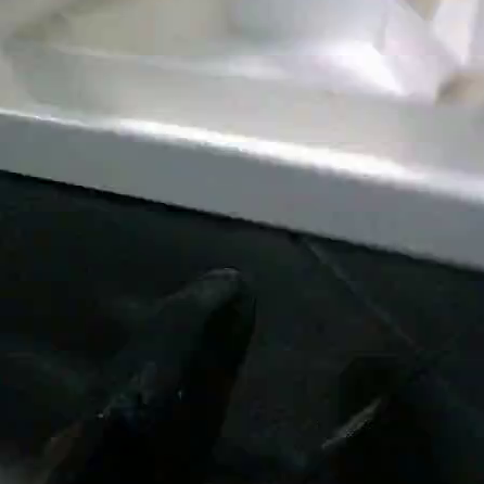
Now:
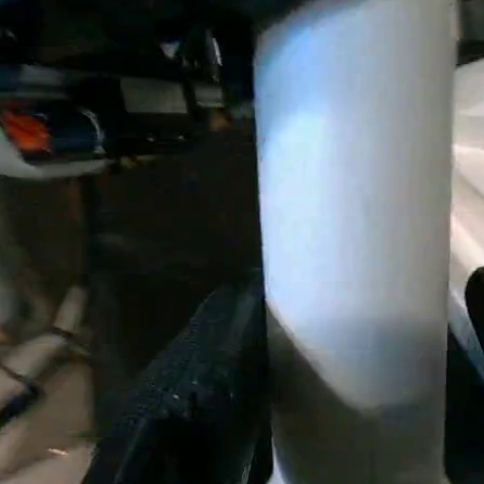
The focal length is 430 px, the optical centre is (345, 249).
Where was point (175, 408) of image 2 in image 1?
on the gripper
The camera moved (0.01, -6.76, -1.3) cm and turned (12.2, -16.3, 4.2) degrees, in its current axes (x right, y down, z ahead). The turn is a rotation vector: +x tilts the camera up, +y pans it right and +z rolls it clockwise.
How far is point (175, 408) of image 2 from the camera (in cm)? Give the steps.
Match in image 1: it moves with the camera, so can't triangulate
Depth by eye ≈ 6.0 cm
